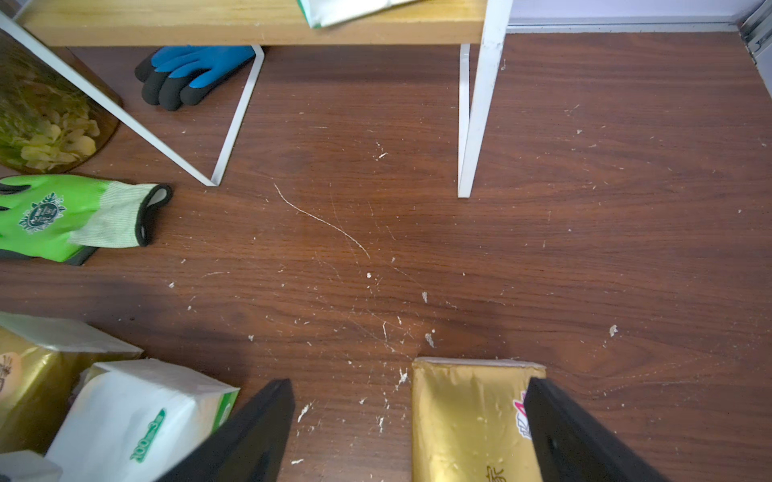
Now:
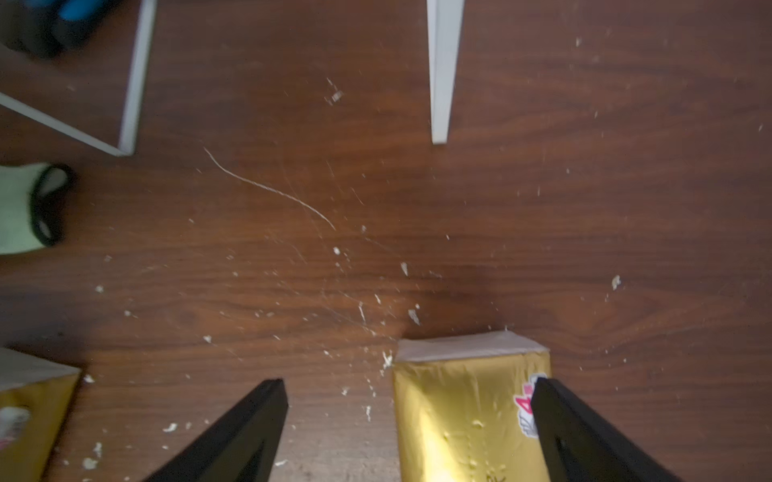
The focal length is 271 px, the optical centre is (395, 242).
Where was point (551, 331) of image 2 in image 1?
[553, 368]
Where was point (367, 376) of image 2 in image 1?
[383, 389]
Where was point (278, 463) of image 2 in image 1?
[293, 462]
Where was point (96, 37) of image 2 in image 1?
[208, 99]
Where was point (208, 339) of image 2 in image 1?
[251, 337]
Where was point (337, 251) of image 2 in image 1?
[369, 275]
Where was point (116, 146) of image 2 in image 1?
[208, 176]
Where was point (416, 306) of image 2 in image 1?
[432, 331]
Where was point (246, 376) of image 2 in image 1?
[279, 374]
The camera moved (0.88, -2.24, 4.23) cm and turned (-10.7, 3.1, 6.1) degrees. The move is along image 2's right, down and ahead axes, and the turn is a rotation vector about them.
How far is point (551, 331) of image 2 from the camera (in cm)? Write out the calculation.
Match in image 1: (553, 368)
Lens distortion: small
Corrected for the turn = (553, 368) rotated by (10.7, -3.1, -6.1) degrees = (534, 293)
Disparity in y = 293 - 331 = -38 px
Pixels from centre = 293 - 242 = 51 px
Depth = (focal length * move down - pixels from centre * move ahead) / disparity = (271 * (-2.24) - 51 * 4.23) / (-38) = (-607.04 - 215.73) / (-38) = -822.77 / (-38) = 21.7 cm
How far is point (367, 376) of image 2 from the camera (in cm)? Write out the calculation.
Match in image 1: (383, 389)
Lens distortion: small, but non-square pixels can throw off triangulation
Estimated depth ~ 20.8 cm
